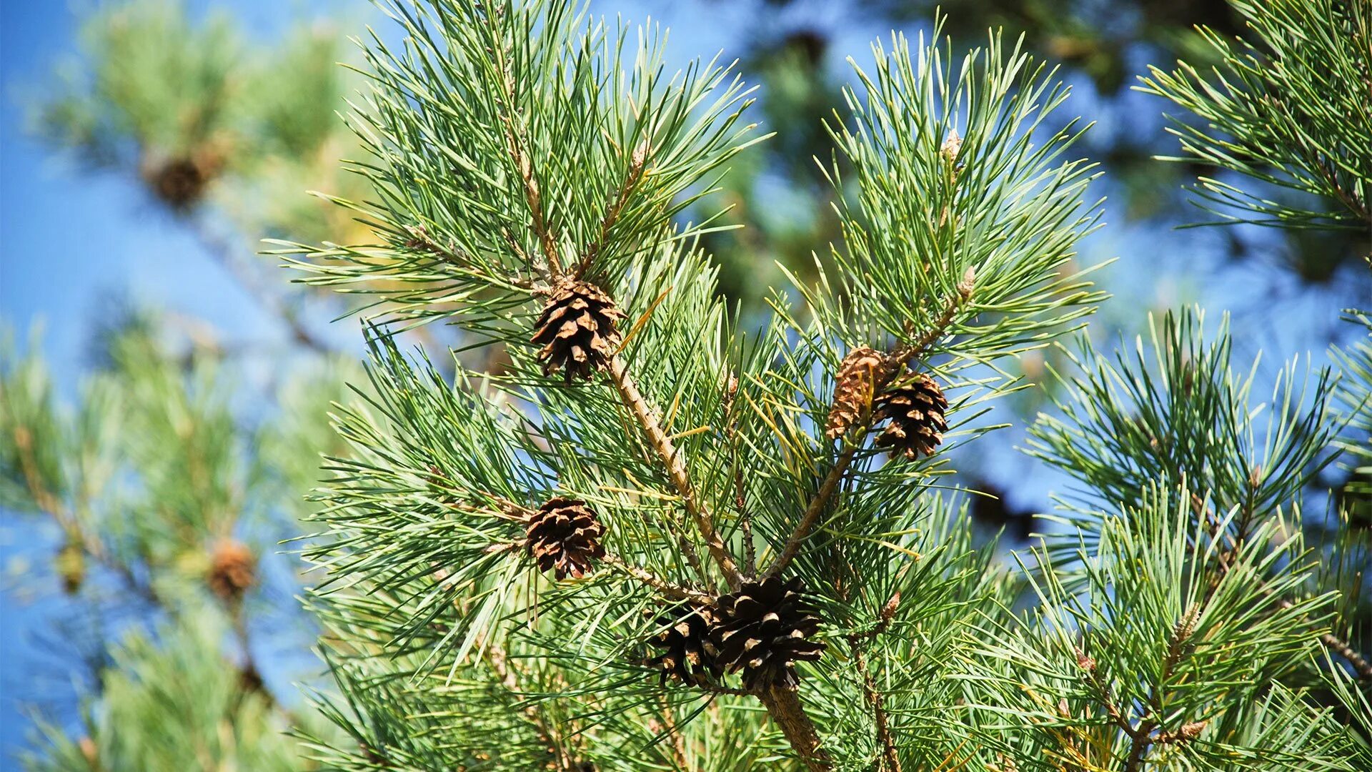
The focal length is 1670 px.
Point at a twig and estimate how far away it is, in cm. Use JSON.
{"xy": [862, 433], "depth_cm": 61.4}
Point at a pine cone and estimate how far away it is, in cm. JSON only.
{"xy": [766, 632], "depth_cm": 61.2}
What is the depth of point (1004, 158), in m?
0.61
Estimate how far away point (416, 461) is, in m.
0.64
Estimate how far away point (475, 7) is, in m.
0.64
